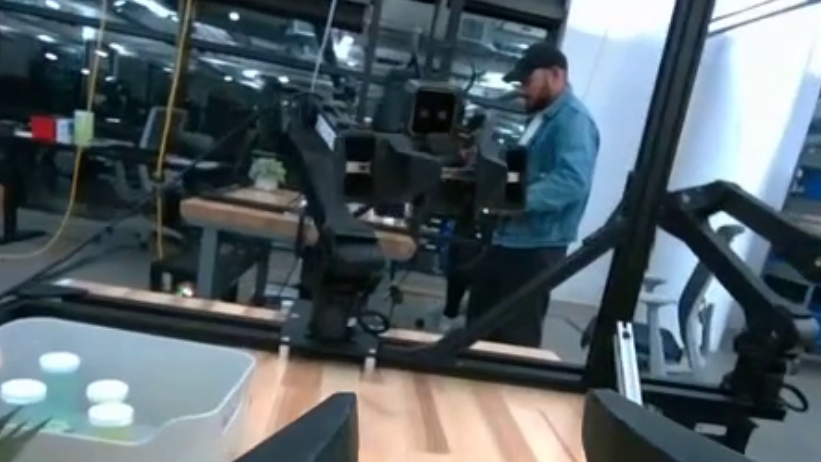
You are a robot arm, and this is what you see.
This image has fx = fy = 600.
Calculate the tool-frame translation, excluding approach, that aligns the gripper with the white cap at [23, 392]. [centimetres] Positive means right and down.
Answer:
-28.1, 13.3
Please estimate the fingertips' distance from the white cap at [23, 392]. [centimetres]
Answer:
40.7
